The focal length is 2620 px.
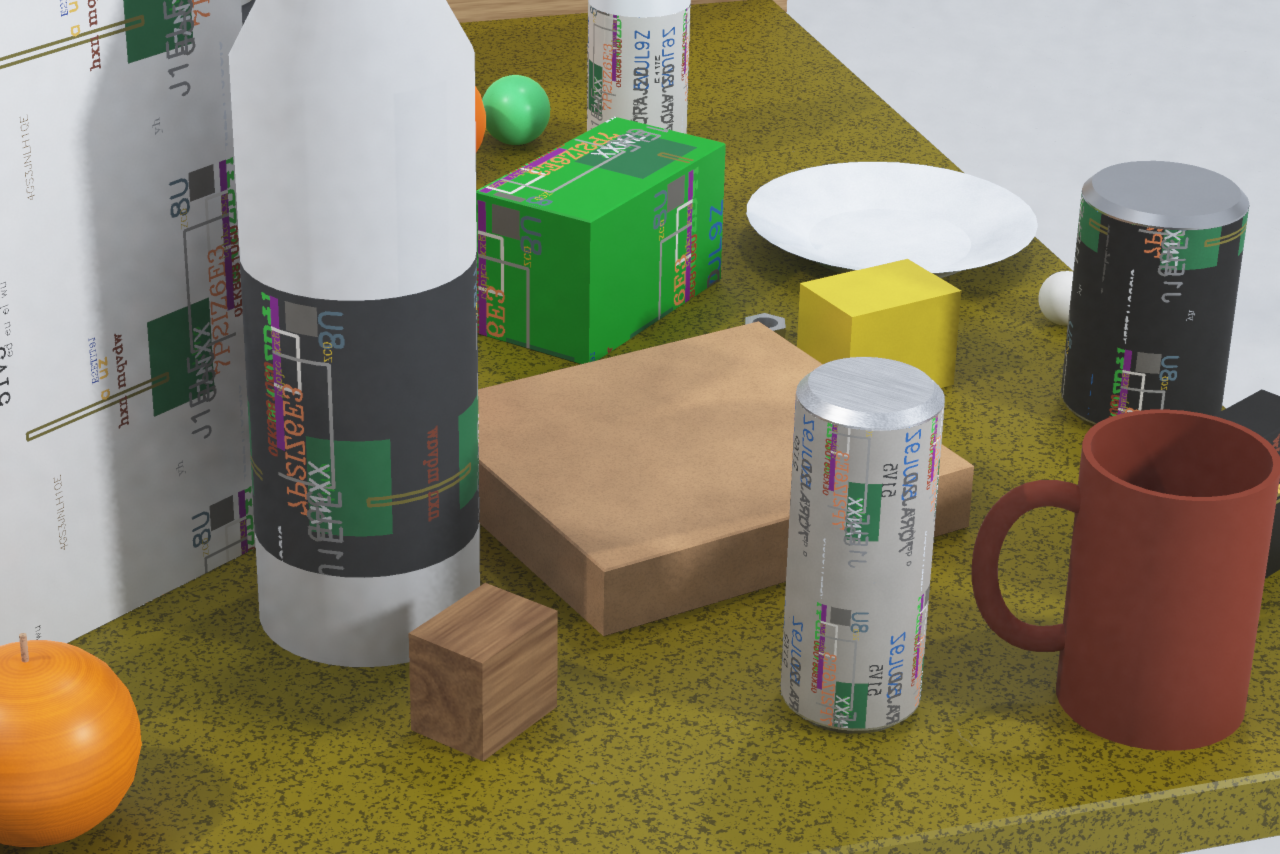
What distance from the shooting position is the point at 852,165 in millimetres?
1440

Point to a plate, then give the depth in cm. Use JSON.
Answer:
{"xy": [891, 217], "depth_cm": 141.1}

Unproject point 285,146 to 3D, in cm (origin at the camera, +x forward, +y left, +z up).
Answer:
(91.7, 12.4, 9.8)

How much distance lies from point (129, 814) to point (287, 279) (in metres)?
0.198

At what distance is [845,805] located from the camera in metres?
0.934

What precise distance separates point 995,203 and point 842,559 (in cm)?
50.9

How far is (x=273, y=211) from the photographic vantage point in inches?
36.68

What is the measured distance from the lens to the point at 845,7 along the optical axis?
451.0 cm

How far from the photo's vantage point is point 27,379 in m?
0.961

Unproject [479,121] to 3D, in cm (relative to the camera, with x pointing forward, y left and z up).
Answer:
(143.9, 8.8, 16.8)

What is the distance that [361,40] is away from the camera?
2.965ft

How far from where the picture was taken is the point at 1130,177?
1182 millimetres

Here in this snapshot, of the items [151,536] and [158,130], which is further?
[151,536]

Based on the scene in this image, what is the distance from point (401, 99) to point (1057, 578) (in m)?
0.354

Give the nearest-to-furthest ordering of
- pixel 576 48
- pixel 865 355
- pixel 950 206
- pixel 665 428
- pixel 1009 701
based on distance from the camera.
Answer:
pixel 1009 701 → pixel 665 428 → pixel 865 355 → pixel 950 206 → pixel 576 48

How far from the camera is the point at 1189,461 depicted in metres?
0.989

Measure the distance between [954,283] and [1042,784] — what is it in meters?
0.445

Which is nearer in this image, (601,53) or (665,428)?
(665,428)

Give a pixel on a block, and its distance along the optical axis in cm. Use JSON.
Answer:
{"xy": [883, 318], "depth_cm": 119.9}
